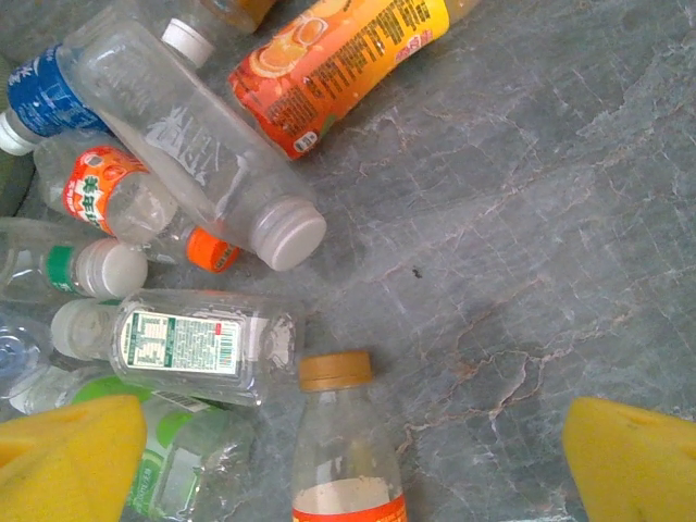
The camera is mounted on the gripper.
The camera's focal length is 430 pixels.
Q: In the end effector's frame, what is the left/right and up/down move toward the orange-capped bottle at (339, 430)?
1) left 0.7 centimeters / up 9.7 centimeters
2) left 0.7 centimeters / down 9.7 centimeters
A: 2
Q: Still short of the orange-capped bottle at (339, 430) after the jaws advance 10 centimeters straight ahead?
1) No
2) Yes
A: 1
